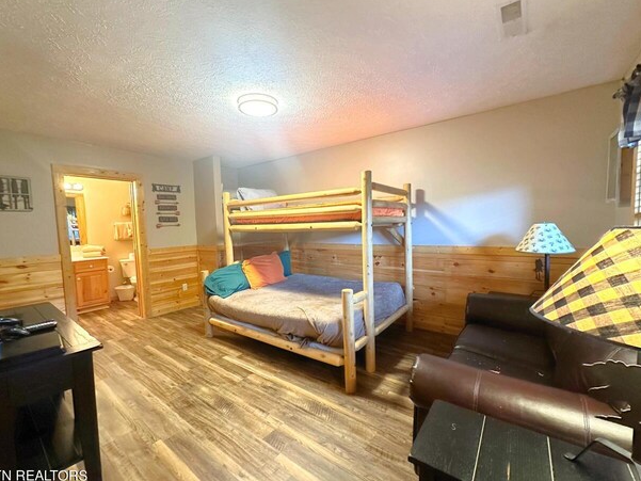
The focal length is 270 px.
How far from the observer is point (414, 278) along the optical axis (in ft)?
10.3

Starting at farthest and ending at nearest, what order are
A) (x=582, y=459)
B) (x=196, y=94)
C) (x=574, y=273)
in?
(x=196, y=94)
(x=582, y=459)
(x=574, y=273)

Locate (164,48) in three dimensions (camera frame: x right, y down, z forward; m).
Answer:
(-0.89, -1.10, 1.58)

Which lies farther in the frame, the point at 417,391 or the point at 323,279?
the point at 323,279

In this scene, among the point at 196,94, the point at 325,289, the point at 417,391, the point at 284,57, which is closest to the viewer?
the point at 417,391

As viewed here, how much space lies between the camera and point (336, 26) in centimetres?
143

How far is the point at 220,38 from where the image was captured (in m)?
1.50

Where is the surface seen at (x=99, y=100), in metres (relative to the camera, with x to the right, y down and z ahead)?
(-1.76, -1.11, 2.21)

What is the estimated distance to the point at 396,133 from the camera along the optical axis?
3203 millimetres

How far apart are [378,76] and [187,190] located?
338cm

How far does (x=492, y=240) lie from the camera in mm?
2682

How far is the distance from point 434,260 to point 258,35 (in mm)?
2568

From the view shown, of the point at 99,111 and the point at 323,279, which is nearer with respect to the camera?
the point at 99,111

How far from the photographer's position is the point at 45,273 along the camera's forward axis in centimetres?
301

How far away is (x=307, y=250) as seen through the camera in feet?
13.3

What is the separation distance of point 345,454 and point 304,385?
0.70m

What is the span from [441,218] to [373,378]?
5.86ft

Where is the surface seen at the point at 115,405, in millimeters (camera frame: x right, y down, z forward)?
(-1454, 1176, 1951)

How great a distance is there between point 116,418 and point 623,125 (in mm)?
3536

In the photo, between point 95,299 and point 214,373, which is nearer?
point 214,373

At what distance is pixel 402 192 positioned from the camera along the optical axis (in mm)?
2814

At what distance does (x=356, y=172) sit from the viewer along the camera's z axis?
11.6ft

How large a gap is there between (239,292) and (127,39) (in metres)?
2.26
